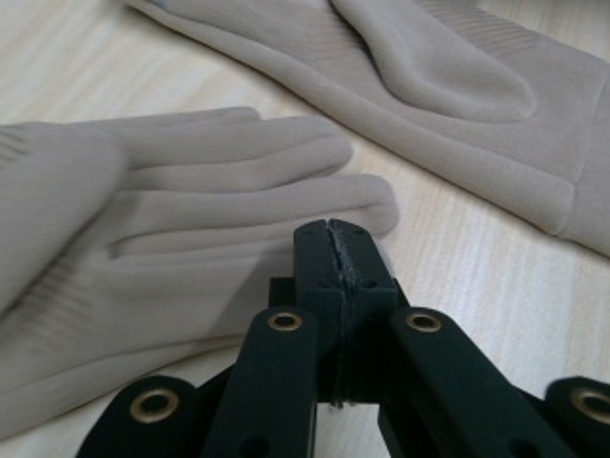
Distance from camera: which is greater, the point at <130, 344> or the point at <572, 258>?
the point at <572, 258>
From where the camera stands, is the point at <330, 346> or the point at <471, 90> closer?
the point at <330, 346>
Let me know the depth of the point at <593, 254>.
14.5 cm
